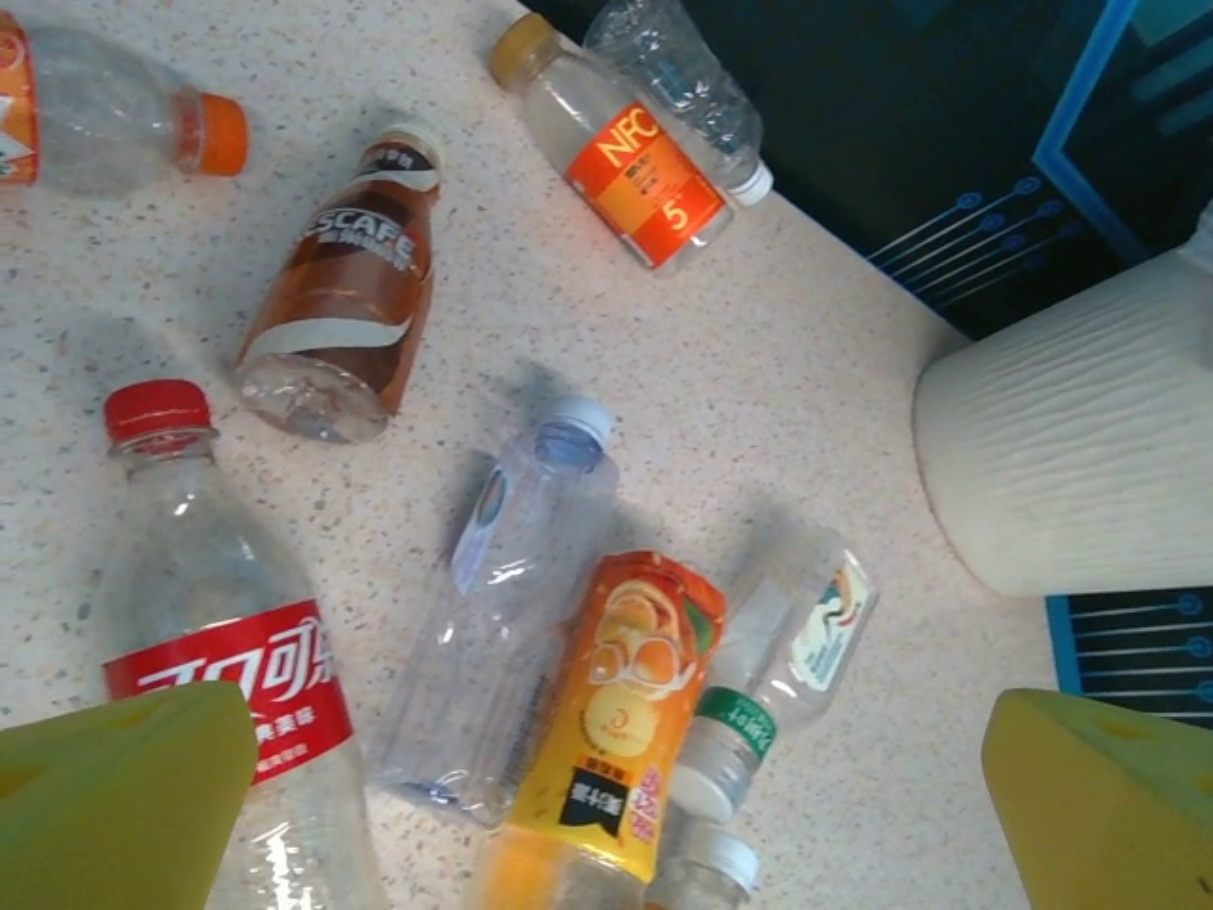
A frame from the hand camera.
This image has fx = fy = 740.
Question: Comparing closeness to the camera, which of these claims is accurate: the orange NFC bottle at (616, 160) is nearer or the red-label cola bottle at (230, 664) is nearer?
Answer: the red-label cola bottle is nearer

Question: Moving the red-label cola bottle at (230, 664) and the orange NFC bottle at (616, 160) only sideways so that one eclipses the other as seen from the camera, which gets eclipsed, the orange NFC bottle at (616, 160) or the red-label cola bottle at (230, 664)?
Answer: the orange NFC bottle

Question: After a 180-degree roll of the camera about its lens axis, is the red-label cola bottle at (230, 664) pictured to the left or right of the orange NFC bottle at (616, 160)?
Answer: right

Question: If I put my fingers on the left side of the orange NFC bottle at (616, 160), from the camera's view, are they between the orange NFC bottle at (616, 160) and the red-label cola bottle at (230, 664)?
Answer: yes

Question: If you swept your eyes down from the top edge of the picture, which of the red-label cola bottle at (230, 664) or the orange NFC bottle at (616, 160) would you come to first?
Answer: the orange NFC bottle

